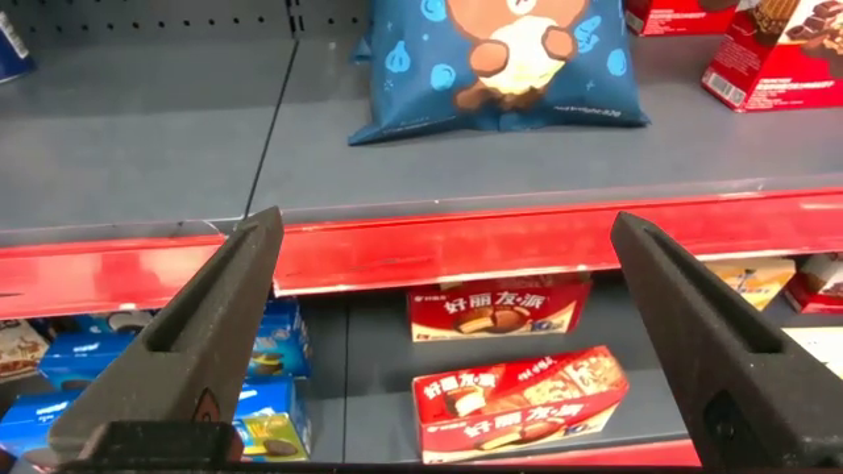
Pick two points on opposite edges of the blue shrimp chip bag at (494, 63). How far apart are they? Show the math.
Physical span ~ 17.0 cm
Edge pixels: (371, 72), (629, 55)
Span in pixels = sqrt((629 - 371)**2 + (72 - 55)**2) = 259 px
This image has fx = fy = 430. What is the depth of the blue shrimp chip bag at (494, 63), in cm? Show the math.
Depth = focal length * physical span / span in pixels = 430 * 17.0 / 259 = 28.2 cm
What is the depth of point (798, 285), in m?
0.646
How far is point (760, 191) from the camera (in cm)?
26.7
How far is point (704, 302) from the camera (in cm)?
8.9
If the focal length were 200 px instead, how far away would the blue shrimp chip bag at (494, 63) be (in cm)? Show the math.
Depth = focal length * physical span / span in pixels = 200 * 17.0 / 259 = 13.1 cm
